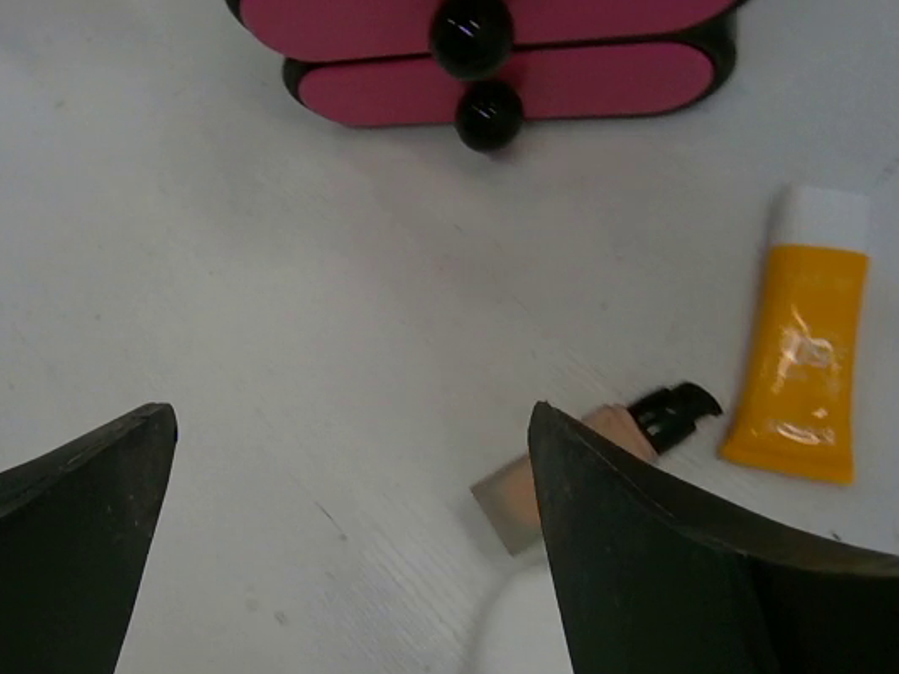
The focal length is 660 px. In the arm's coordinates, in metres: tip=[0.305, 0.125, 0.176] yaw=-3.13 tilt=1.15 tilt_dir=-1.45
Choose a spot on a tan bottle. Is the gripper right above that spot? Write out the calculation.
Tan bottle: at (516, 502)
Where the gripper would land: (453, 470)
Gap right in the image ≈ 0.029 m
Gap up in the image ≈ -0.015 m
Image right, in the arm's axes = (cos(yaw), sin(yaw)) = (cos(-3.13), sin(-3.13)) = (-1.000, -0.012)
Image up, in the arm's axes = (-sin(yaw), cos(yaw)) = (0.012, -1.000)
Move = gap right × image right + gap up × image up = 0.029 × (-1.000, -0.012) + (-0.015) × (0.012, -1.000) = (-0.029, 0.015) m
Goal = tip + move = (0.305, 0.125) + (-0.029, 0.015) = (0.276, 0.140) m
Length of the move = √((-0.029)² + 0.015²) = 0.033 m
Lined up (within 0.02 m)? 0.033 ≥ 0.02, so no
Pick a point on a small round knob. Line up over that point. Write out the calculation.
Small round knob: at (477, 31)
Where the gripper would land: (453, 470)
Gap right in the image ≈ 0.028 m
Gap up in the image ≈ 0.143 m
Image right, in the arm's axes = (cos(yaw), sin(yaw)) = (cos(-3.13), sin(-3.13)) = (-1.000, -0.012)
Image up, in the arm's axes = (-sin(yaw), cos(yaw)) = (0.012, -1.000)
Move = gap right × image right + gap up × image up = 0.028 × (-1.000, -0.012) + 0.143 × (0.012, -1.000) = (-0.026, -0.143) m
Goal = tip + move = (0.305, 0.125) + (-0.026, -0.143) = (0.279, -0.018) m
Length of the move = √((-0.026)² + (-0.143)²) = 0.145 m
Lined up to begin with (within 0.02 m)? 0.145 ≥ 0.02, so no
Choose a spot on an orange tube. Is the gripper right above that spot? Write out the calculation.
Orange tube: at (810, 348)
Where the gripper would land: (453, 470)
Gap right in the image ≈ 0.144 m
Gap up in the image ≈ 0.043 m
Image right, in the arm's axes = (cos(yaw), sin(yaw)) = (cos(-3.13), sin(-3.13)) = (-1.000, -0.012)
Image up, in the arm's axes = (-sin(yaw), cos(yaw)) = (0.012, -1.000)
Move = gap right × image right + gap up × image up = 0.144 × (-1.000, -0.012) + 0.043 × (0.012, -1.000) = (-0.143, -0.045) m
Goal = tip + move = (0.305, 0.125) + (-0.143, -0.045) = (0.162, 0.080) m
Length of the move = √((-0.143)² + (-0.045)²) = 0.150 m
Lined up (within 0.02 m)? 0.150 ≥ 0.02, so no
